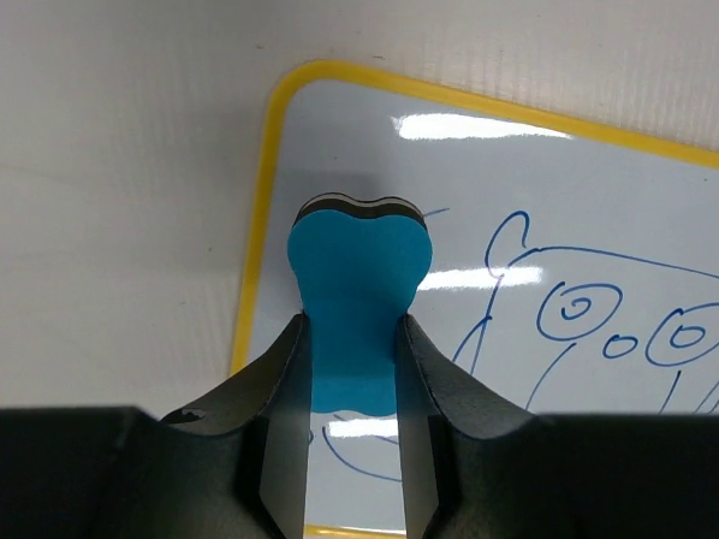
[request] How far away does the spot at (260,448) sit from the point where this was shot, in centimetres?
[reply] 6.2 centimetres
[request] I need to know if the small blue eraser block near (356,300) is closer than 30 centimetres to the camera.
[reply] yes
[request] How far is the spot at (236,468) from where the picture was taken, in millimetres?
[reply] 51 millimetres
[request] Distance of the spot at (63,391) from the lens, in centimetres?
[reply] 20.2 centimetres
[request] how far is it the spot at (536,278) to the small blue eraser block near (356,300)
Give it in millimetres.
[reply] 91 millimetres
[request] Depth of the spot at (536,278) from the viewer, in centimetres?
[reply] 19.1 centimetres
